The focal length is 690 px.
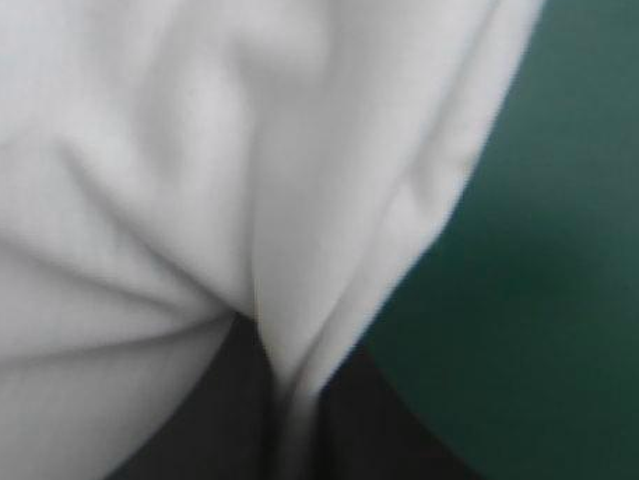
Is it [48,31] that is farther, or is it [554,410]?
[554,410]

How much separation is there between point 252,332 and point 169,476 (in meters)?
0.038

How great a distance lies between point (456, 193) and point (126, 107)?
5.5 centimetres

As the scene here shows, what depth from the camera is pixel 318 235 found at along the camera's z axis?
10.8cm

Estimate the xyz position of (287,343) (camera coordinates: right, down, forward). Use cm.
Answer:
(-0.5, 1.6, 11.0)

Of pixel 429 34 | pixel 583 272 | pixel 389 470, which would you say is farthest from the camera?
pixel 583 272

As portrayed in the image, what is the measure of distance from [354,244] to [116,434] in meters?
0.057

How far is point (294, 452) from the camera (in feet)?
0.350

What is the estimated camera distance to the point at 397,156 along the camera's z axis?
105mm

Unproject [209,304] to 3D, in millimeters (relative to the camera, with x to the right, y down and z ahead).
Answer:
(-19, 11, 117)

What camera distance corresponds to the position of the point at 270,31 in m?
0.104

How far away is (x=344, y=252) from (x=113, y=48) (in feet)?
0.159

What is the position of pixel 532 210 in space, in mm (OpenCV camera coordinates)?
(36, -5, 121)

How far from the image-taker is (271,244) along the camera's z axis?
0.110 meters

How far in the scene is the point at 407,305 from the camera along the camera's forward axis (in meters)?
0.127

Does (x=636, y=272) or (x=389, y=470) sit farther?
(x=636, y=272)

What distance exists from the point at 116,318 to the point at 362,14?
0.209 feet

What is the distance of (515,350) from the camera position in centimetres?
13.1

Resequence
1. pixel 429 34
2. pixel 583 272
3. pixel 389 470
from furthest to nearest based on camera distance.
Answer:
pixel 583 272 → pixel 429 34 → pixel 389 470

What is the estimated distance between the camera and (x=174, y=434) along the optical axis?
8.2 cm

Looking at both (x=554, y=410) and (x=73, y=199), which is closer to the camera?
(x=73, y=199)

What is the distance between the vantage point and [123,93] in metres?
0.107

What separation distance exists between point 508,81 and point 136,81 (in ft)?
0.193
